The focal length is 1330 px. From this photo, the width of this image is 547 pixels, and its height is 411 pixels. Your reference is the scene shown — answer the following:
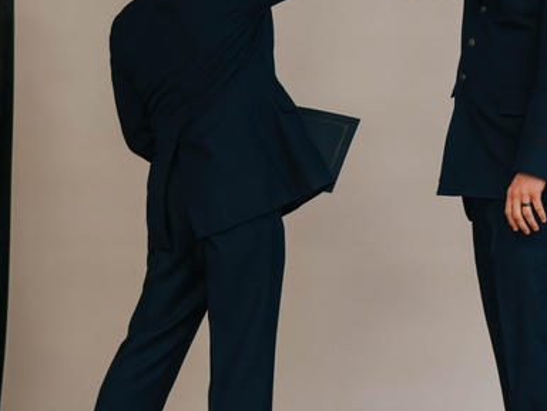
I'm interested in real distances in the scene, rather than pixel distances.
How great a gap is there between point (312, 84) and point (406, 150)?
0.41 metres

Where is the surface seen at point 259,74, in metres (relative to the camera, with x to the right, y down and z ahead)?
(-0.03, -0.31, 3.19)

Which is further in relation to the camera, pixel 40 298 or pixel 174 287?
pixel 40 298

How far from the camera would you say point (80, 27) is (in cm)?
487

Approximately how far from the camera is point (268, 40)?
10.6ft

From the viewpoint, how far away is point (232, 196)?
3.12 m

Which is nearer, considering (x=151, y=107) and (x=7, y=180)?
(x=151, y=107)

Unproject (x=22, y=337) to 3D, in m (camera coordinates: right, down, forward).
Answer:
(-0.90, 0.47, 4.90)

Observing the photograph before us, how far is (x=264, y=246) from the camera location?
10.4ft

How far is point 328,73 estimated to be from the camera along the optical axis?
4.76 metres

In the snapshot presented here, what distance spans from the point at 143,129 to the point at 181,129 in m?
0.22

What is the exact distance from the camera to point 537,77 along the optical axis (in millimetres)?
2937

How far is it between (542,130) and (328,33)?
1968mm

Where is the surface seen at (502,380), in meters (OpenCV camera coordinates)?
(0.55, 0.42, 3.23)

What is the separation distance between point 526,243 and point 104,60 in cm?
229

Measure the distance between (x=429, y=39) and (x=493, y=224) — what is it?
5.73 feet

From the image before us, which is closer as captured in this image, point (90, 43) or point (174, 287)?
point (174, 287)

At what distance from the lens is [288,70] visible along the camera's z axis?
4791 millimetres

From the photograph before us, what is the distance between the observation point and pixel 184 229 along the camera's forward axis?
10.5 feet

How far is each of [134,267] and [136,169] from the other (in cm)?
35

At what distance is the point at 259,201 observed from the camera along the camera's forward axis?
3125 mm
